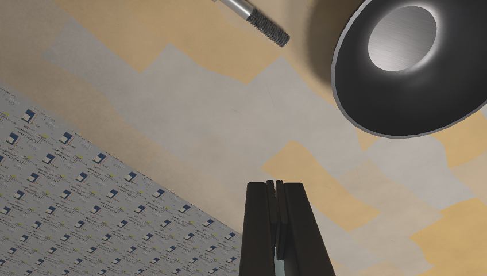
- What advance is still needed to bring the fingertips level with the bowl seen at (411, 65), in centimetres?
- about 19.6 cm
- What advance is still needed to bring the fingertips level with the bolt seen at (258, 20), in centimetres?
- about 18.4 cm
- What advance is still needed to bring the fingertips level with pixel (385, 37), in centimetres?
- about 19.5 cm
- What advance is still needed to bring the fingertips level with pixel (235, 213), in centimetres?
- about 20.2 cm
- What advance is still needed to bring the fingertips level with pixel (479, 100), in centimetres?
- about 15.5 cm
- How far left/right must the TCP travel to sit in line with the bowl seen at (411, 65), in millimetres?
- 139 mm to the right
